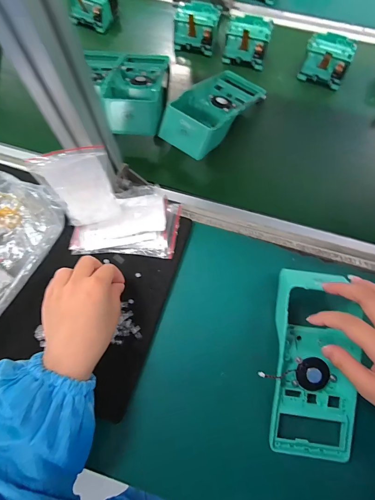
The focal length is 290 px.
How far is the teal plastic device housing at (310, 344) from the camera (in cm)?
30.3
